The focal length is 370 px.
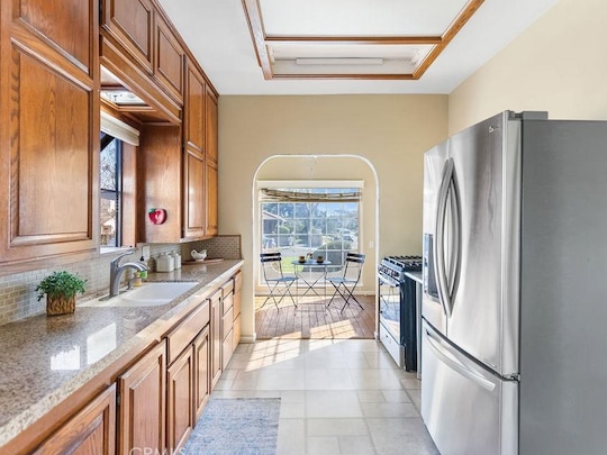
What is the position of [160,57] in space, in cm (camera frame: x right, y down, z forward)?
(-90, -106, 229)

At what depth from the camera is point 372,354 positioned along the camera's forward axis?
372 centimetres

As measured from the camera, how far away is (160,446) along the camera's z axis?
5.74 feet

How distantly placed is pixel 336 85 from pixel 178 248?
2277 mm

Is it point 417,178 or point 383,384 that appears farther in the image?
point 417,178

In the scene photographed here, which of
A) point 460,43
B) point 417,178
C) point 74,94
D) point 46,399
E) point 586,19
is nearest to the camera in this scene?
point 46,399

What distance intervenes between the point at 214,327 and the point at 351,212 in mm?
4517

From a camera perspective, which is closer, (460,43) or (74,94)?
(74,94)

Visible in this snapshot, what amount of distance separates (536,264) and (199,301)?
183cm

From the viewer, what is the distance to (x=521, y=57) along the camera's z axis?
266 centimetres

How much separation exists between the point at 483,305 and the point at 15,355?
68.9 inches

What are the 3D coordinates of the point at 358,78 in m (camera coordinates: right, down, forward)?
(0.51, -1.40, 3.42)

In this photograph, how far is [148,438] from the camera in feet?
5.25

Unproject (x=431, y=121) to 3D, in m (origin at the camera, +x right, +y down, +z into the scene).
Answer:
(1.38, -1.14, 3.96)

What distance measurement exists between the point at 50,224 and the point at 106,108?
1378 millimetres

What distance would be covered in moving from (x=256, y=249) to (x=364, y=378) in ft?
13.3

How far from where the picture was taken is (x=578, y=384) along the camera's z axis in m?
1.45

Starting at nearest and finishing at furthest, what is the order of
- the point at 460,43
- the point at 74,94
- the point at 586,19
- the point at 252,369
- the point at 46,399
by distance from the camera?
the point at 46,399
the point at 74,94
the point at 586,19
the point at 460,43
the point at 252,369

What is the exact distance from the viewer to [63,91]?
1327 millimetres

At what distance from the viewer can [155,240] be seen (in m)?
2.82

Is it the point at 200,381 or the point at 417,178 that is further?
the point at 417,178

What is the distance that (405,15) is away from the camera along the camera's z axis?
2.55 m

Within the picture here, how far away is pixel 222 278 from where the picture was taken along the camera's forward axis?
113 inches
